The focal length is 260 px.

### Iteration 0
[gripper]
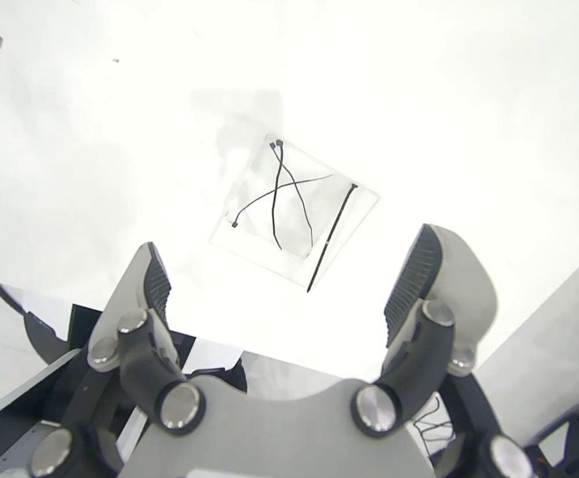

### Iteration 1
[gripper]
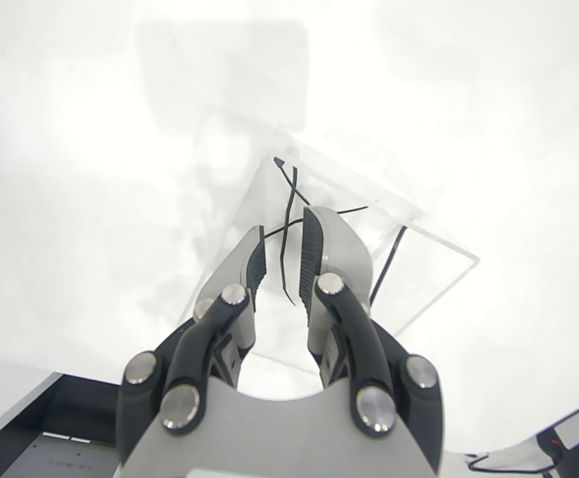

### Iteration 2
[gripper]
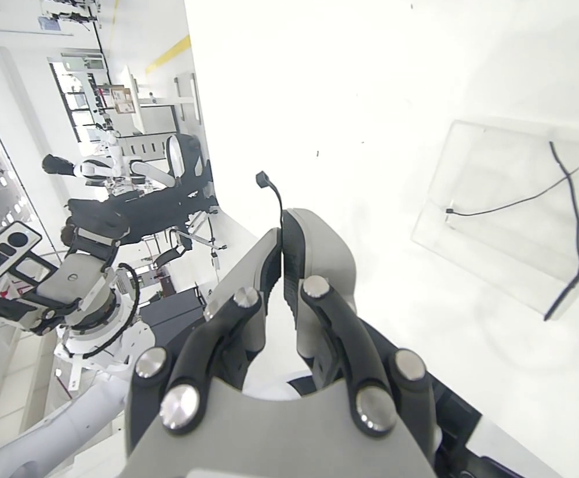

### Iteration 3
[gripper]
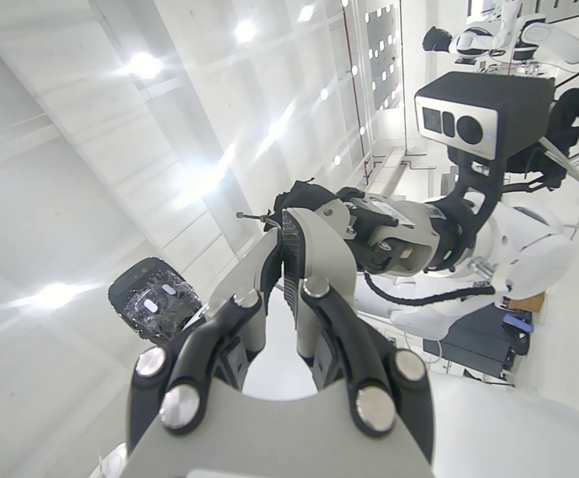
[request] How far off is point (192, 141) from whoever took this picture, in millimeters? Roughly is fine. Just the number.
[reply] 3996
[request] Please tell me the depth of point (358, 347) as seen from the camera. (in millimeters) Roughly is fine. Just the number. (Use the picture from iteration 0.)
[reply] 303
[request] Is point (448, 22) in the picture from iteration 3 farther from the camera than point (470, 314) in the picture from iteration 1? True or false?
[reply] True
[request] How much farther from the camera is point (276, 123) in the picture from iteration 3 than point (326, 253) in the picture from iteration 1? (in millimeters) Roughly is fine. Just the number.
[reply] 4763
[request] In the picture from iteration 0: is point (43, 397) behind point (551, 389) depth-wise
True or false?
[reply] False
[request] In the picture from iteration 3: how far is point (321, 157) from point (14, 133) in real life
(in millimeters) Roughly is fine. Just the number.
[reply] 5073
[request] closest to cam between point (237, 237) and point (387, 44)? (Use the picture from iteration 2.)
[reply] point (387, 44)
